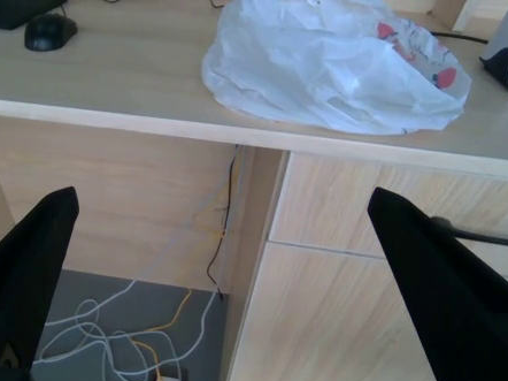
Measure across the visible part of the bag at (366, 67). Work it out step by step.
Physical size ≈ 28.6 cm
Edge pixels: (202, 67), (461, 67)
Size in pixels = 461 - 202 = 259 px
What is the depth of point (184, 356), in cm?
118.5
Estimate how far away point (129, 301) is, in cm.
130.9
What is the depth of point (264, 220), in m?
0.472
